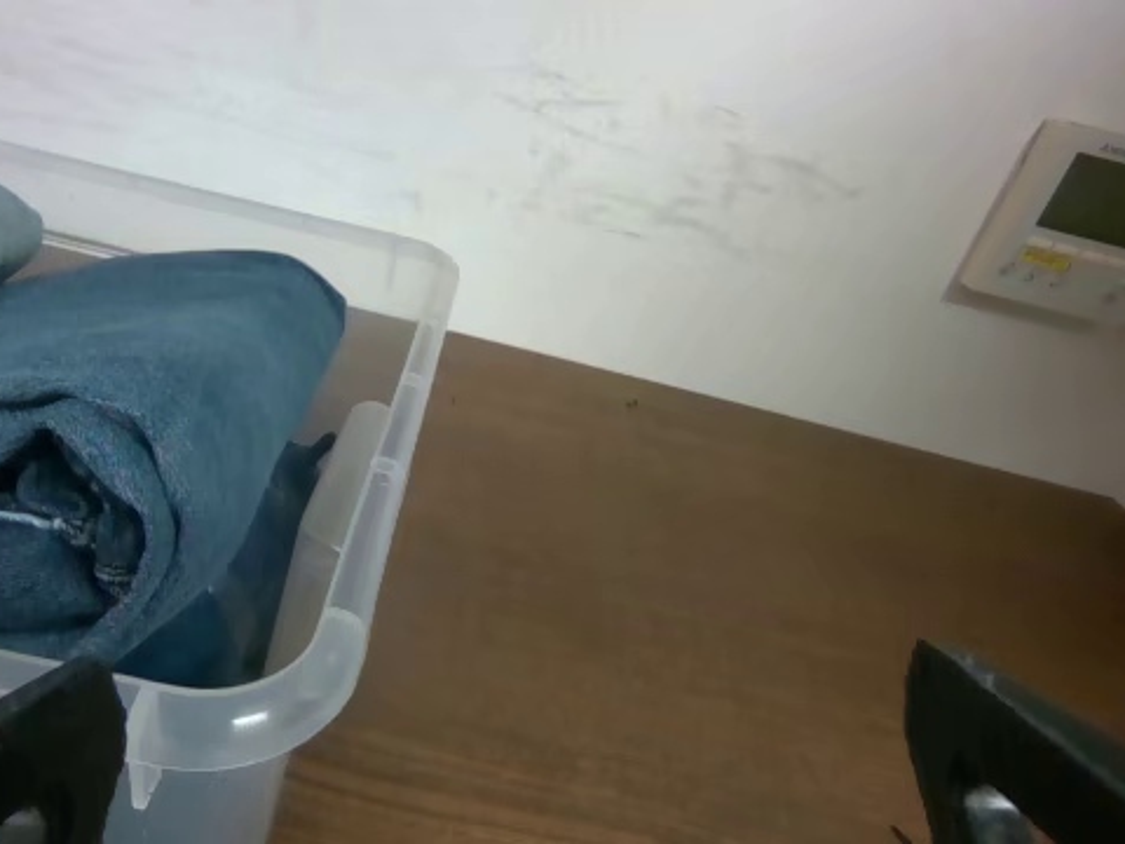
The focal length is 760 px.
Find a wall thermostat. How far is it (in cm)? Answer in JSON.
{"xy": [1098, 223], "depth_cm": 54.5}
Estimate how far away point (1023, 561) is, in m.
0.525
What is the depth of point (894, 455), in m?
0.629
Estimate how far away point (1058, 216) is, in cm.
54.5
